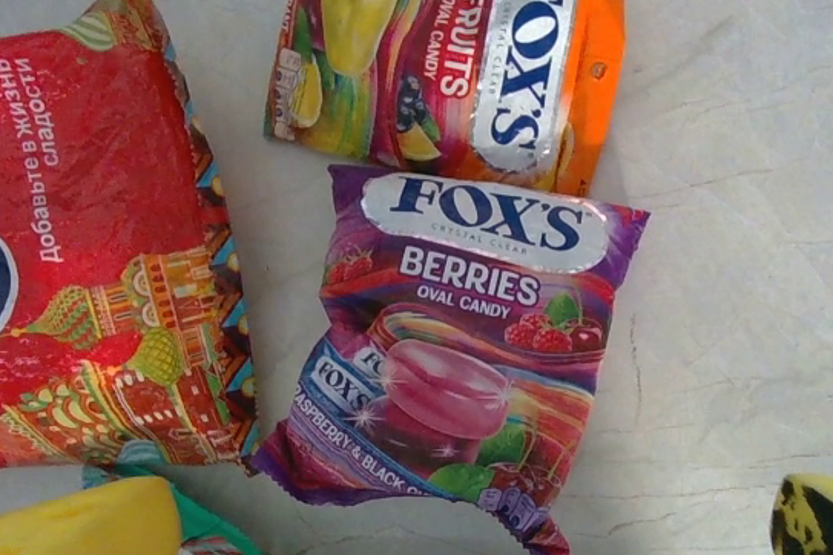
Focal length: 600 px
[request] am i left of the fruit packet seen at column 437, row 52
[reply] no
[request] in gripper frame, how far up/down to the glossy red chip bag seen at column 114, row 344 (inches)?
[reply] It's 2.2 in down in the gripper's frame.
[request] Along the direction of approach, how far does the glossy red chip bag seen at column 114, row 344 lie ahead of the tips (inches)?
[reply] Around 5.3 in to go.
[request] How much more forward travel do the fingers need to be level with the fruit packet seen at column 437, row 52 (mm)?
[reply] Looks like 185 mm.
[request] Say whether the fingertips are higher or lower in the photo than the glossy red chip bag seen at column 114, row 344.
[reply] In the photo, the fingertips appear lower than the glossy red chip bag seen at column 114, row 344.
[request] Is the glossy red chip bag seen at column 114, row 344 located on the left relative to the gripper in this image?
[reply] yes
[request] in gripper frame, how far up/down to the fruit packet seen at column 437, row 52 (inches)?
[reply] You'd move 1.9 in up.
